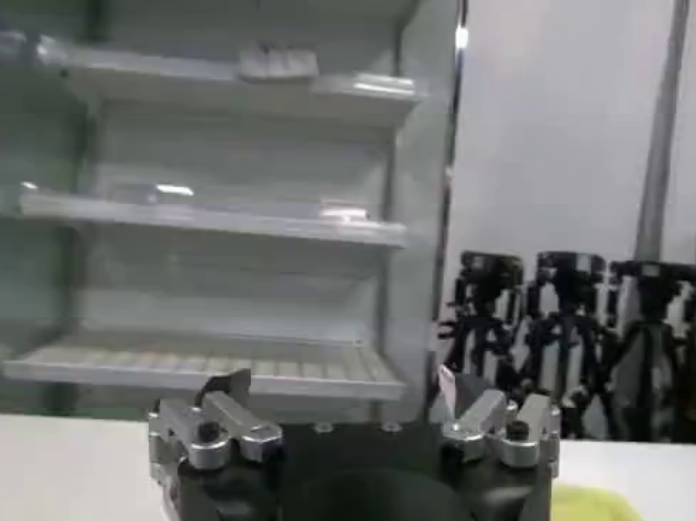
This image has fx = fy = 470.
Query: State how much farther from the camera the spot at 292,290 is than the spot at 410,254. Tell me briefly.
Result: by 261 mm
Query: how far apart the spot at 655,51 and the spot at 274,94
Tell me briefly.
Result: Close to 1582 mm.
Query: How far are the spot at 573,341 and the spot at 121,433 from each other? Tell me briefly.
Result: They're about 1218 mm apart.
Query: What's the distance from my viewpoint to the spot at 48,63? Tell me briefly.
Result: 989 mm or so.
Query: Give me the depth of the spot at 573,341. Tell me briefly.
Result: Around 1362 mm.
